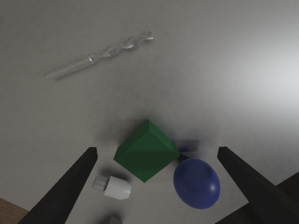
* **the block @ x=146, y=151 to the spot at pixel x=15, y=127 straight line (m):** 0.122
* **the block @ x=146, y=151 depth value (m):** 0.103
* **estimated depth of the ball @ x=197, y=184 (m):** 0.095
* **farther from viewpoint the plug @ x=112, y=186 vs the spot at pixel x=166, y=56:** plug @ x=112, y=186
* **depth reading for the spot at pixel x=15, y=127 (m):** 0.114
